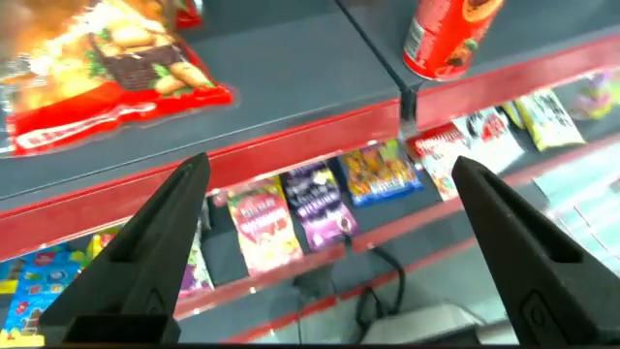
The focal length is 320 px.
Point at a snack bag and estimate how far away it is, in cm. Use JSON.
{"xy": [259, 209], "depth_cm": 63.7}
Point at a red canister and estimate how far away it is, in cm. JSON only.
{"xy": [450, 23], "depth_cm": 26.1}
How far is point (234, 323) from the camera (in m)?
0.92
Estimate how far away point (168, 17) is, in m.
0.25
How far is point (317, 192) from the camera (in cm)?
68.0
